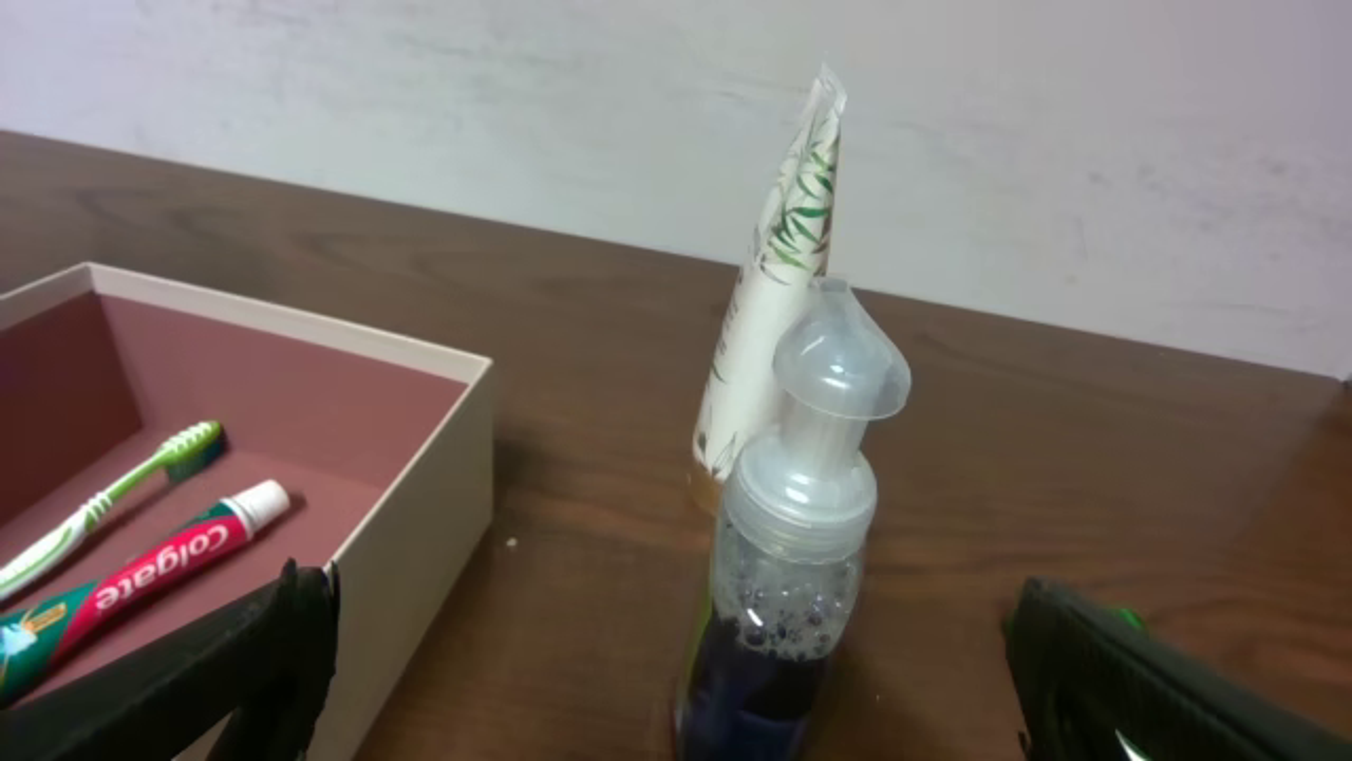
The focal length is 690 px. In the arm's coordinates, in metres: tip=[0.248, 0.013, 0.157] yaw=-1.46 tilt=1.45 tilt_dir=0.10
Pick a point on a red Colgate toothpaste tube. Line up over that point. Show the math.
Red Colgate toothpaste tube: at (45, 630)
Where the gripper would land: below the picture
Offset right in the picture ~ -0.200 m
Offset up in the picture ~ 0.088 m
Picture right, in the arm's axes = (cos(yaw), sin(yaw)) = (cos(-1.46), sin(-1.46)) = (0.111, -0.994)
Picture up, in the arm's axes = (-sin(yaw), cos(yaw)) = (0.994, 0.111)
Move = offset right * picture right + offset up * picture up = -0.200 * (0.111, -0.994) + 0.088 * (0.994, 0.111) = (0.065, 0.209) m
Goal = tip + move = (0.248, 0.013) + (0.065, 0.209) = (0.313, 0.222) m
Distance to move = sqrt(0.065**2 + 0.209**2) = 0.219 m
Already lined up (within 0.02 m)? 0.219 >= 0.02, so no
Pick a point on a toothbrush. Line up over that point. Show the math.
Toothbrush: at (195, 444)
Where the gripper would land: below the picture
Offset right in the picture ~ -0.202 m
Offset up in the picture ~ 0.180 m
Picture right, in the arm's axes = (cos(yaw), sin(yaw)) = (cos(-1.46), sin(-1.46)) = (0.111, -0.994)
Picture up, in the arm's axes = (-sin(yaw), cos(yaw)) = (0.994, 0.111)
Move = offset right * picture right + offset up * picture up = -0.202 * (0.111, -0.994) + 0.180 * (0.994, 0.111) = (0.156, 0.221) m
Goal = tip + move = (0.248, 0.013) + (0.156, 0.221) = (0.404, 0.234) m
Distance to move = sqrt(0.156**2 + 0.221**2) = 0.271 m
Already lined up (within 0.02 m)? 0.271 >= 0.02, so no
